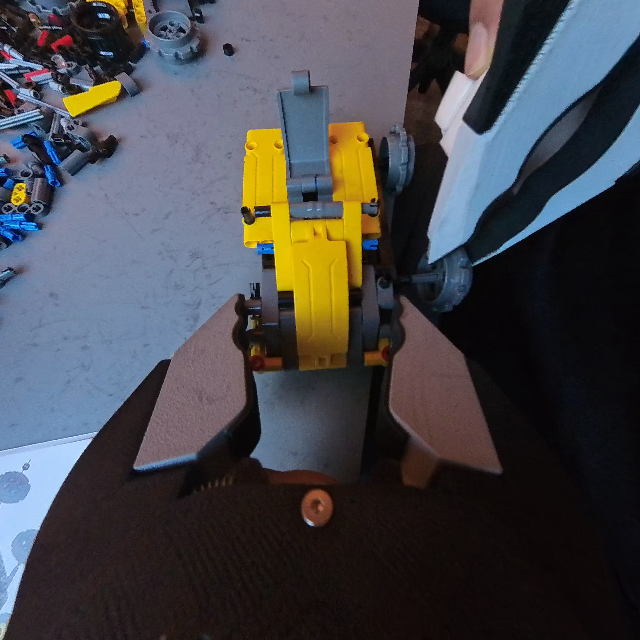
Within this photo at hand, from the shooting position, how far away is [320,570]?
4.2 centimetres

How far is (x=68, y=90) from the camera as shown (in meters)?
0.184

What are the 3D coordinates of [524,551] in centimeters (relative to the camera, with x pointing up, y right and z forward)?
(-4.0, 3.5, 4.6)

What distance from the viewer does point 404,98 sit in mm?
212

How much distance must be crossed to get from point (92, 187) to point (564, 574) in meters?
0.263

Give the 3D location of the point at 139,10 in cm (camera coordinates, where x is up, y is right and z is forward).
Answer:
(23.6, -13.8, 20.5)

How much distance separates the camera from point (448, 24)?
0.694 metres

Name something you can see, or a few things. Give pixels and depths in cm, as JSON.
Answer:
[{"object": "yellow brick model", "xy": [318, 277], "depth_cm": 11.6}]

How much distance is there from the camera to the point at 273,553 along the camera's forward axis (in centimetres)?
4.4

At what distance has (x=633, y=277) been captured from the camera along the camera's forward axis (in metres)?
0.140

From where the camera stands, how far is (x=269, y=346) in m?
0.130

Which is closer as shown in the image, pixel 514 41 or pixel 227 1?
pixel 514 41

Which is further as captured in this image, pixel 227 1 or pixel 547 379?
pixel 227 1

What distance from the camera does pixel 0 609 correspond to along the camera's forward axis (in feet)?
0.388

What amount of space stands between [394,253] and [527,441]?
0.451ft

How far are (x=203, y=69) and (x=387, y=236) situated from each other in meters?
0.202

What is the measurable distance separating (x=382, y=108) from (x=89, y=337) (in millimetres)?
256

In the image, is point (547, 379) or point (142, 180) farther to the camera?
point (142, 180)
